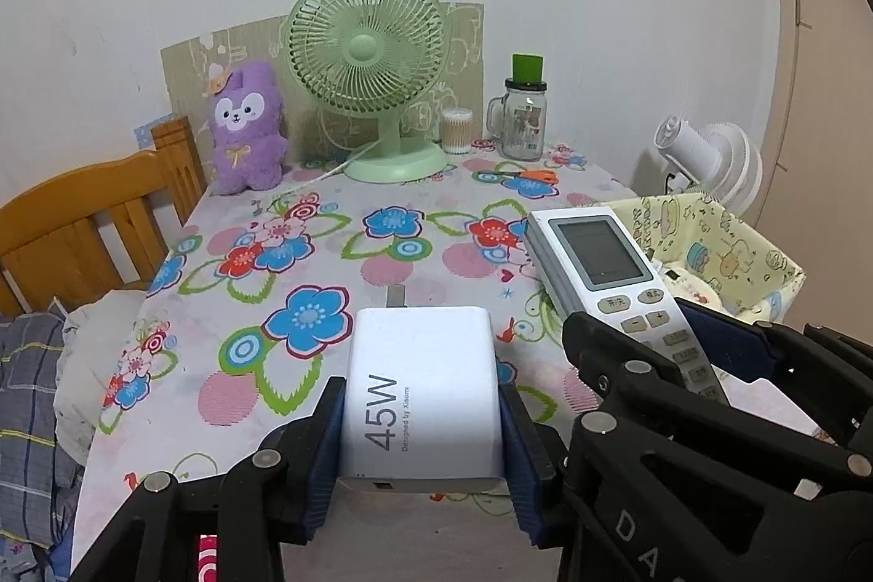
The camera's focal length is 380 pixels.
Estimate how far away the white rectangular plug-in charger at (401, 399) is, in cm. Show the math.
True size ≈ 4.2 cm
Opposite edges: (345, 399), (497, 399)
Apparent size = 497 - 345 = 152 px
Distance from the camera = focal length * true size / apparent size = 380 * 4.2 / 152 = 10.5 cm
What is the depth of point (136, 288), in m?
0.691
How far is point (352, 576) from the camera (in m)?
0.167
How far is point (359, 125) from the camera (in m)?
0.650
